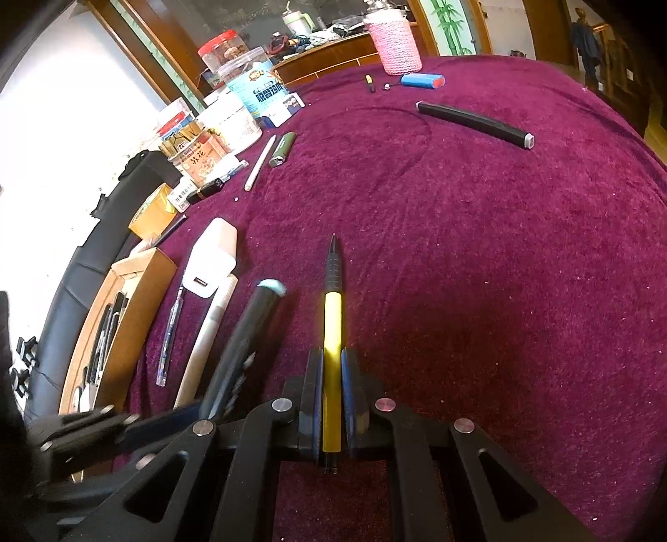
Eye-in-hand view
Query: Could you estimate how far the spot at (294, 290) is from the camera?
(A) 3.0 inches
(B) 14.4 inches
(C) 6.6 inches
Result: C
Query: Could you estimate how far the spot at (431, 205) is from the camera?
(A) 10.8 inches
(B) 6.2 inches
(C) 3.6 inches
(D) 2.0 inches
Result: B
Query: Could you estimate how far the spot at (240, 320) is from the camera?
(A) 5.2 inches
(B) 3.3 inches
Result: A
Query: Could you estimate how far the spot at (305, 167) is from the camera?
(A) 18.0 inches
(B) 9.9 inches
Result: B
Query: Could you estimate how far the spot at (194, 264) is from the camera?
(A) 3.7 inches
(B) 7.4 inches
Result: B
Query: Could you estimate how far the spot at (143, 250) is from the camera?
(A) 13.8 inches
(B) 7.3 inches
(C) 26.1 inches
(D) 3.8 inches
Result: A
